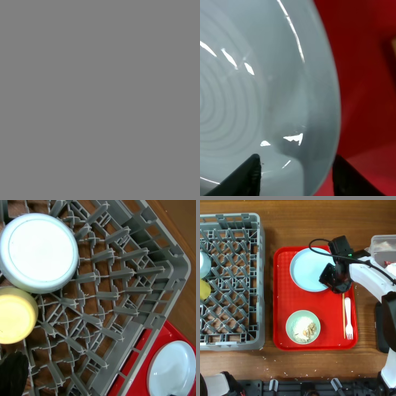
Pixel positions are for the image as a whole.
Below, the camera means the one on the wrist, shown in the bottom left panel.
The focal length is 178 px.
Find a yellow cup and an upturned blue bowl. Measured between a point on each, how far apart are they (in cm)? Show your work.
Yellow cup: at (9, 315), depth ≈ 19.8 cm
Upturned blue bowl: at (37, 251), depth ≈ 23.0 cm
Gap in the image plane ≈ 8.2 cm
Depth gap = 23.0 - 19.8 = 3.2 cm
Total distance = √(gap in the image plane² + depth gap²) = √(8.2² + 3.2²) = 8.8 cm
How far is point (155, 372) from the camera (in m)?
0.457
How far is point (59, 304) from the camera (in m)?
0.324
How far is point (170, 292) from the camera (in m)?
0.373
